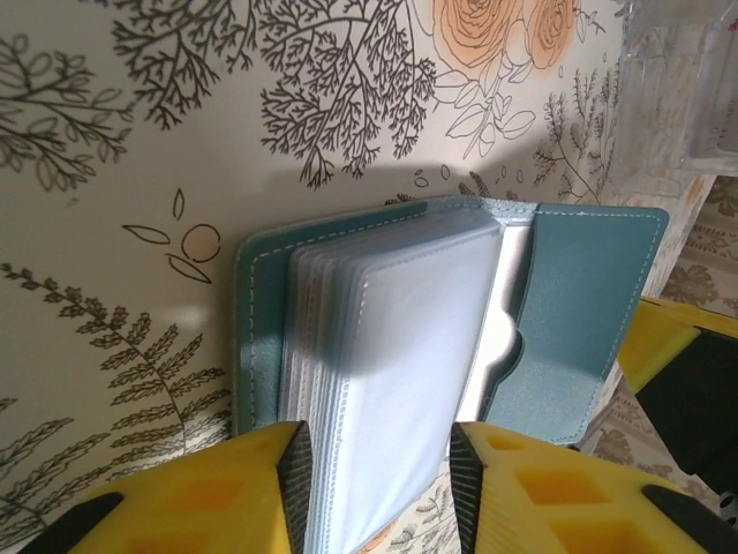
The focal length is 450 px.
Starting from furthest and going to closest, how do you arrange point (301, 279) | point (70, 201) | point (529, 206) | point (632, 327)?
point (632, 327), point (529, 206), point (301, 279), point (70, 201)

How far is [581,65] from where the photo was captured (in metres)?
0.162

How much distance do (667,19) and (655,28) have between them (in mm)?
16

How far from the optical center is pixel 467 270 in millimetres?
107

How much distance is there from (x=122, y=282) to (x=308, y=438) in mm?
45

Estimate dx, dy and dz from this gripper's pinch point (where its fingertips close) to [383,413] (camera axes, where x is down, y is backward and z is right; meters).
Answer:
(-0.002, -0.012, 0.001)

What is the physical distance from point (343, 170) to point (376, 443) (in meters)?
0.065

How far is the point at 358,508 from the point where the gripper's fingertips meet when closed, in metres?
0.033

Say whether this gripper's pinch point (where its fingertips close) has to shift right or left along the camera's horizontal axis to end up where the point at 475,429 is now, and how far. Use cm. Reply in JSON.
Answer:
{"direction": "right", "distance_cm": 1.7}

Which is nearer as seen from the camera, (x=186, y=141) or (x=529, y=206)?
(x=186, y=141)

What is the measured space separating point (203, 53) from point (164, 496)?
2.57 inches

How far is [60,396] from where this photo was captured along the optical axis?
0.235ft

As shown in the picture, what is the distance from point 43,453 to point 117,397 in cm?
1.3

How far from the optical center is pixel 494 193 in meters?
0.151

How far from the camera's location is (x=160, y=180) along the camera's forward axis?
70 mm

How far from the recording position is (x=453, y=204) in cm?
12.3

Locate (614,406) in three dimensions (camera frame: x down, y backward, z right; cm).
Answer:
(20.3, -70.2, 38.0)

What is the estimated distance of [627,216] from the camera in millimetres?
146

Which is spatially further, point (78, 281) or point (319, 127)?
point (319, 127)

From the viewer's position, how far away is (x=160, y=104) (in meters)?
0.066

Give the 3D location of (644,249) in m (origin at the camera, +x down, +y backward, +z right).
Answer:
(-0.010, -0.155, 0.095)

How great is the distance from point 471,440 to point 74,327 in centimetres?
6.8

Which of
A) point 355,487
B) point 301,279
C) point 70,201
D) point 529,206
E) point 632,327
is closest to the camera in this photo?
point 70,201

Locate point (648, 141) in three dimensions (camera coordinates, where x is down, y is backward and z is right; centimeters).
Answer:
(-8.0, -26.2, 16.2)

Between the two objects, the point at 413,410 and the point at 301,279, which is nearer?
the point at 301,279

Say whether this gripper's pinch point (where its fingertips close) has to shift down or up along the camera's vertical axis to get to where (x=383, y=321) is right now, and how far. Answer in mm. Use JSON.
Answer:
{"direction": "up", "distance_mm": 26}

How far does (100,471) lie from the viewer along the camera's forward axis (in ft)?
0.270
